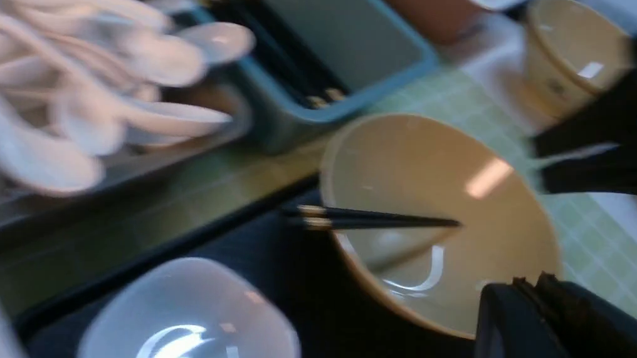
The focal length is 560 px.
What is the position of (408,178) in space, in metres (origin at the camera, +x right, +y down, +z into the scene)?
(0.087, 0.000, 0.546)

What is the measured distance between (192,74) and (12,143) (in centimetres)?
12.7

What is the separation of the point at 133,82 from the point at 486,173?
1.084 ft

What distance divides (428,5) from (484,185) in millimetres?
353

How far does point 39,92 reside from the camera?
0.379 m

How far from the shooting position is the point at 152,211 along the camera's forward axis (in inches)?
18.29

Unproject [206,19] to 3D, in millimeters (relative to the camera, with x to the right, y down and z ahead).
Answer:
(-96, -137, 486)

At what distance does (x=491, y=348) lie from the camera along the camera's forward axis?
4.16 inches

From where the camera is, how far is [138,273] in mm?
417

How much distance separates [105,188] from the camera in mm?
348

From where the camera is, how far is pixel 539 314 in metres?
0.100

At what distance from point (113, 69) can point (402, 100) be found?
0.398 metres

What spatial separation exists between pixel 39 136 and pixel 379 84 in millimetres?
309

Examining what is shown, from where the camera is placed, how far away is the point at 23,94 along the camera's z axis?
0.374 m

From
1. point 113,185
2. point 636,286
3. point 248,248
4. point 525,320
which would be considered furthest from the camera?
point 636,286

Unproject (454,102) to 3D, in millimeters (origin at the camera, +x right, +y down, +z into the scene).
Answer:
(178, -101, 745)

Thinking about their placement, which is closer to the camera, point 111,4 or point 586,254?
point 111,4

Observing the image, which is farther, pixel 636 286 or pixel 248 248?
pixel 636 286

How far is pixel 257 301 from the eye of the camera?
42.0 cm

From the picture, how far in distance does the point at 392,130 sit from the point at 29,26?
304 millimetres

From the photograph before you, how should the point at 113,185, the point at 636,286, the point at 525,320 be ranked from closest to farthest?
1. the point at 525,320
2. the point at 113,185
3. the point at 636,286

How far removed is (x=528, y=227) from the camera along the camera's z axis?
514 mm

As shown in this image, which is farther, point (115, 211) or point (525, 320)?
point (115, 211)
